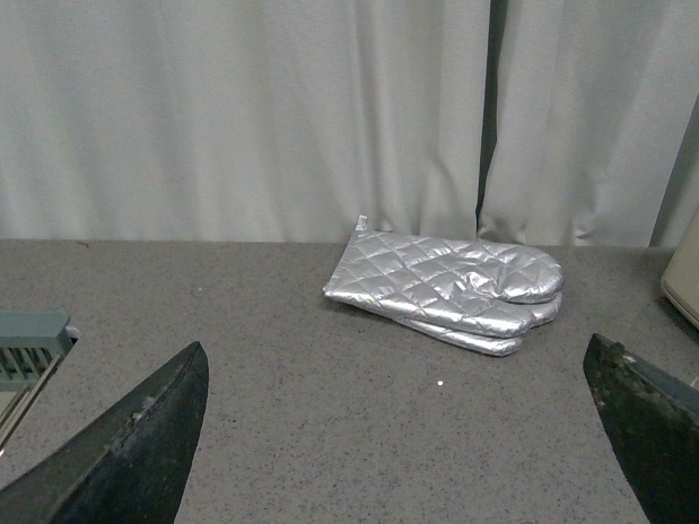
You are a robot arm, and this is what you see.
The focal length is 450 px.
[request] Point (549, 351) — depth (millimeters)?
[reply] 475 mm
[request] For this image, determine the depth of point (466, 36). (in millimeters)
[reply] 489 mm
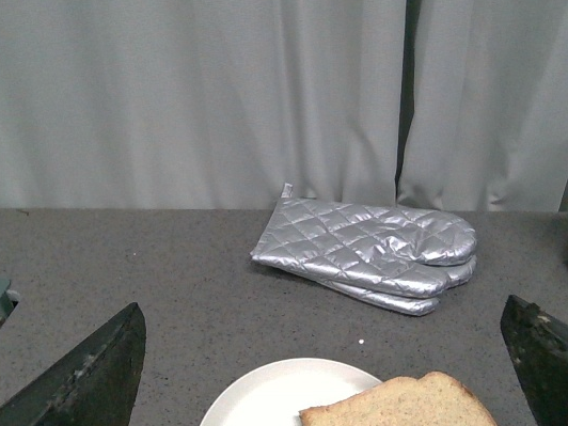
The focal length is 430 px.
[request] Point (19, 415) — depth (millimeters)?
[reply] 63 mm
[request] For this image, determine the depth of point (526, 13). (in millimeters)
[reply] 527 mm
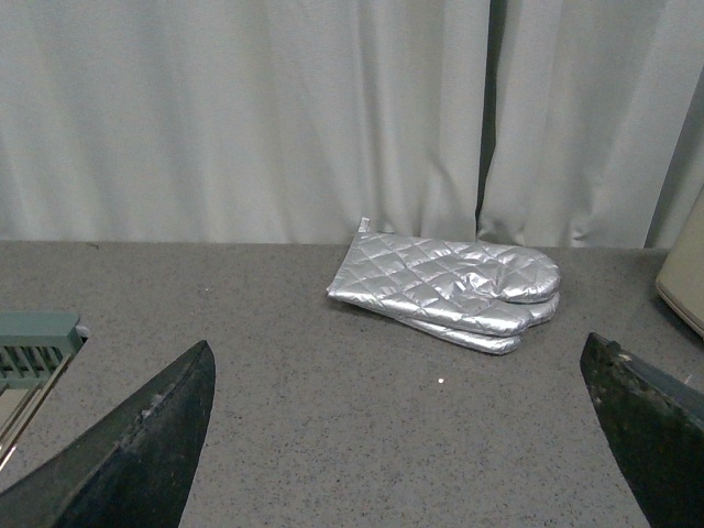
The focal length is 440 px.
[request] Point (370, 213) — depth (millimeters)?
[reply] 620 mm
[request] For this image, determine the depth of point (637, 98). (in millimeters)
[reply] 532 mm
